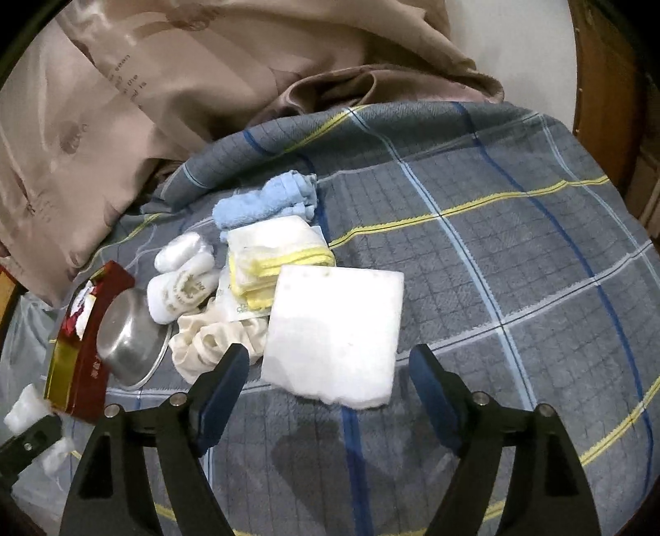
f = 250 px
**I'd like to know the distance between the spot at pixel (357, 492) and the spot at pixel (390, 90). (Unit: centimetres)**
38.6 centimetres

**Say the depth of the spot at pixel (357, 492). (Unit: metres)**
0.101 metres

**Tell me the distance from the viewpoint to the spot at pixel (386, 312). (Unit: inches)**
4.9 inches

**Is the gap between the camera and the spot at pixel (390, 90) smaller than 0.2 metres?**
nope

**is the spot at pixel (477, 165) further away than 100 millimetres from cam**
yep

